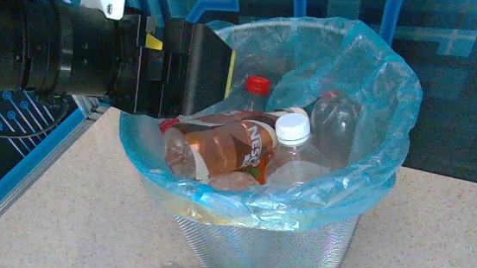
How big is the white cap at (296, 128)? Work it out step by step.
True span ≈ 3.1 cm
Opposite edges: (276, 131), (309, 127)
Span in the image = sqrt((309 - 276)^2 + (131 - 127)^2) = 33 px
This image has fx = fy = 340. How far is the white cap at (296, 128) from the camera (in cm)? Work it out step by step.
Depth = focal length * true span / span in the image = 340 * 3.1 / 33 = 31.9 cm
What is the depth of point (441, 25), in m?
0.40
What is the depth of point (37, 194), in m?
0.68
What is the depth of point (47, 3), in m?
0.19
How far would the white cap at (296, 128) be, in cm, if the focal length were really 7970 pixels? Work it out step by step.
Depth = focal length * true span / span in the image = 7970 * 3.1 / 33 = 748.7 cm
